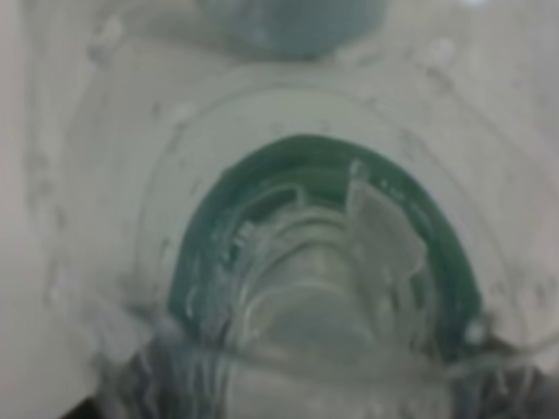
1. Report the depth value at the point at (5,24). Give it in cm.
Estimated at 19.8 centimeters.
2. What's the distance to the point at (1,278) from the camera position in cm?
Close to 14.5 centimeters.
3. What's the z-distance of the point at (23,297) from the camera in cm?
Roughly 14.2 centimeters from the viewpoint.
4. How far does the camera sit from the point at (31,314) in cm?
It's roughly 13.9 centimeters from the lens.
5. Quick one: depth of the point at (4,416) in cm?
Estimated at 12.5 centimeters.
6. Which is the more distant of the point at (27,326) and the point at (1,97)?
The farther one is the point at (1,97).
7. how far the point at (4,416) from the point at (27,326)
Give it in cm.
Roughly 2.0 centimeters in a straight line.
